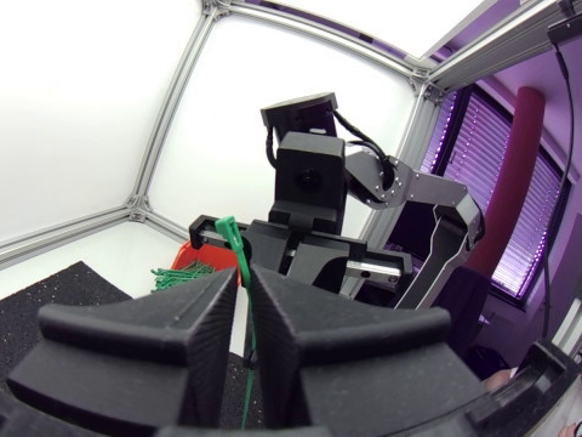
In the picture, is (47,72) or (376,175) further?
(47,72)

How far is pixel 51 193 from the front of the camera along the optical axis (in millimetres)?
433

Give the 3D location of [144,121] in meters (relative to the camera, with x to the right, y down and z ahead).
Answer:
(-0.422, -0.283, 0.688)

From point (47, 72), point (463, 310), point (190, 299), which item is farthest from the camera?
point (463, 310)

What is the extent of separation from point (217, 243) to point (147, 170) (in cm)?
72.2

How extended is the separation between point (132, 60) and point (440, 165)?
2666 millimetres

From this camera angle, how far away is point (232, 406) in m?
0.357

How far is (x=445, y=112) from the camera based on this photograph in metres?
2.413

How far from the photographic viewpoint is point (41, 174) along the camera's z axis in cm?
38.3

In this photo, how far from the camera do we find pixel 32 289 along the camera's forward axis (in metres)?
0.311

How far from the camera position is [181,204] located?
82.9 cm

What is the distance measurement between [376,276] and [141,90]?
2.389ft

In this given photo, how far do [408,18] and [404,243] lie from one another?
1.625 m

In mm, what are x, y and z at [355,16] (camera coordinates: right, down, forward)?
(192, -505, 554)

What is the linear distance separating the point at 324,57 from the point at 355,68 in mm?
99

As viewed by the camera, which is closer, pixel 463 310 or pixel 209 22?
pixel 209 22

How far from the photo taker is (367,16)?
53.2cm

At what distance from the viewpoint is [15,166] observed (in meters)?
0.303

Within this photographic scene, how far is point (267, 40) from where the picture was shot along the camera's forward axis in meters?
0.704

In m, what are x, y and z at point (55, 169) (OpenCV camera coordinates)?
(-0.496, -0.098, 0.419)

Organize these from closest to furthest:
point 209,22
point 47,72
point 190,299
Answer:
1. point 190,299
2. point 47,72
3. point 209,22

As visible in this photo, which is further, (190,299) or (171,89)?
(171,89)

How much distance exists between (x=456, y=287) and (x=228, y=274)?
1134mm
